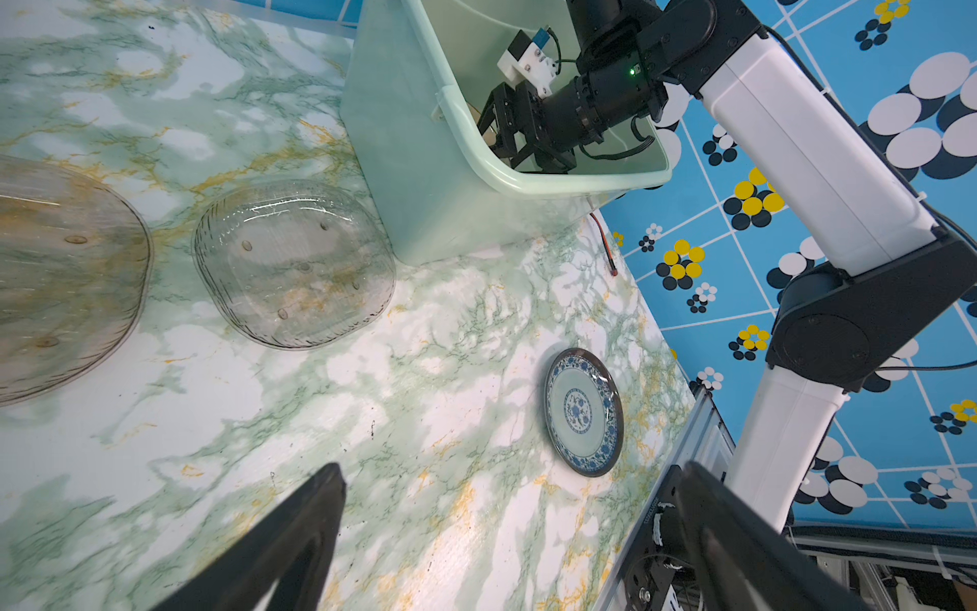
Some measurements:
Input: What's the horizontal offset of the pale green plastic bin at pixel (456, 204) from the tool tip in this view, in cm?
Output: 3.9 to the left
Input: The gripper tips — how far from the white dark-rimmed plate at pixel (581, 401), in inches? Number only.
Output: 16.4
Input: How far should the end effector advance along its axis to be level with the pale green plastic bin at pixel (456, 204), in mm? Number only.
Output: 217
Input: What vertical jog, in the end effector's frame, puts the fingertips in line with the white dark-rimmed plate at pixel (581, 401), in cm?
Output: 26.6 down
